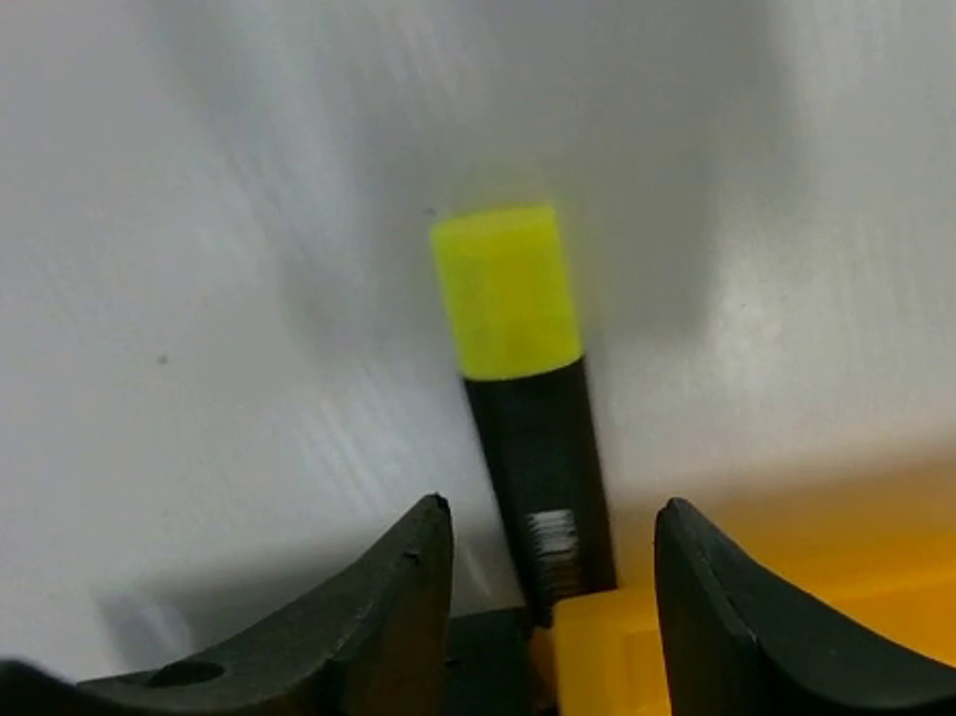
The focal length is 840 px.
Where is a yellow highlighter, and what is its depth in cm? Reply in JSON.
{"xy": [510, 336], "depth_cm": 17.6}
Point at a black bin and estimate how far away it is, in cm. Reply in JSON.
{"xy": [502, 661], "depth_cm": 18.4}
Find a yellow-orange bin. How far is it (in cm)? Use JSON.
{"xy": [914, 610], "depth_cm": 17.2}
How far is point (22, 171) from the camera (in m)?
0.175
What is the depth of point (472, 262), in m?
0.171
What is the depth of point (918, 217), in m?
0.173
